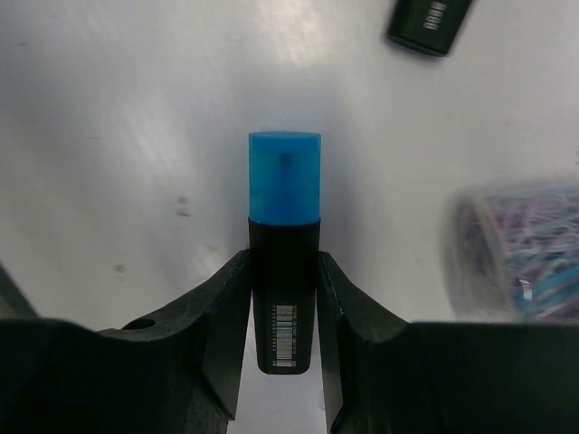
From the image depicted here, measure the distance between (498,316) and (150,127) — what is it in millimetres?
170

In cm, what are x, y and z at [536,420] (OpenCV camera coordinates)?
(2.0, 1.7, 2.9)

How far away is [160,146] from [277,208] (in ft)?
0.168

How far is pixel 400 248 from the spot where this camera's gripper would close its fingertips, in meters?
0.049

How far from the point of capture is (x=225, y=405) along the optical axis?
98 mm

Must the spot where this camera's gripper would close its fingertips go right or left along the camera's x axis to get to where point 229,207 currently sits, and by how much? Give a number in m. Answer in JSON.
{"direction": "left", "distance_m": 0.021}

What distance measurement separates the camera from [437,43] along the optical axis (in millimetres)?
116

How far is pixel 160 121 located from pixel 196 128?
1.3 cm

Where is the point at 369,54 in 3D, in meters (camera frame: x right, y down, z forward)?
(0.026, -0.057, 0.126)

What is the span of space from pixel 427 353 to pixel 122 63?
0.443ft

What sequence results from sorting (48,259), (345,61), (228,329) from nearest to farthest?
(228,329) → (345,61) → (48,259)

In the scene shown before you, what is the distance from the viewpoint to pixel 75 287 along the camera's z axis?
0.497 ft

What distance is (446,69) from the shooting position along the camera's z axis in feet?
0.419

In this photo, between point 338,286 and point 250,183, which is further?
point 250,183

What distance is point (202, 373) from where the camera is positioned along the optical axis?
74 millimetres

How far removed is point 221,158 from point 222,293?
0.190 ft

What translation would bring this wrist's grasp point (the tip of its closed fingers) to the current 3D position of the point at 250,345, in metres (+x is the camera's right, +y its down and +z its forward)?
(-0.016, 0.041, 0.014)

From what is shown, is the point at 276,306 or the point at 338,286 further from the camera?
the point at 276,306

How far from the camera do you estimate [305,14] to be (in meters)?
0.121

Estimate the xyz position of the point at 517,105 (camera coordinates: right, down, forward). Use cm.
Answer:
(8.3, -4.1, 13.2)

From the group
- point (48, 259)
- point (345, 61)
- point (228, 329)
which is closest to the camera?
point (228, 329)

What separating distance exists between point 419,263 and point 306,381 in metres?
0.078

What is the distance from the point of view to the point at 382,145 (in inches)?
5.34

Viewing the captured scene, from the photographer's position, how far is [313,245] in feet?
0.441

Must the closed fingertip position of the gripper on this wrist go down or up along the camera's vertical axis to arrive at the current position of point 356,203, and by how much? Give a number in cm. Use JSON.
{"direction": "up", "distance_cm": 2.3}

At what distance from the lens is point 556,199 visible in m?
0.144

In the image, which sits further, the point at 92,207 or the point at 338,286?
the point at 92,207
